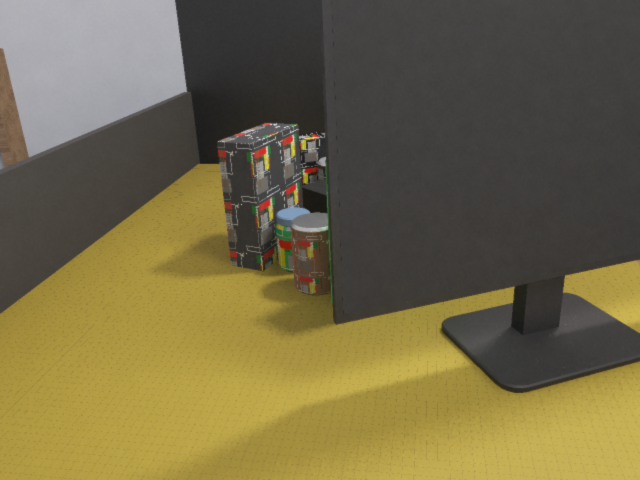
Checking: how far is the spot at pixel (224, 383) from my camera right now?
1) 148 centimeters
2) 71 centimeters
Answer:
2)
Checking: how far is the can at (311, 253) from my camera right now?
1) 59 centimeters
2) 88 centimeters
3) 132 centimeters
Answer:
2)
Checking: how far is the spot at pixel (503, 2) from my camera right now?
1) 58 centimeters
2) 90 centimeters
3) 211 centimeters
4) 137 centimeters
Answer:
1)
Checking: how far is the box at (259, 189) from my camera right now?
1) 299 centimeters
2) 95 centimeters
3) 169 centimeters
Answer:
2)
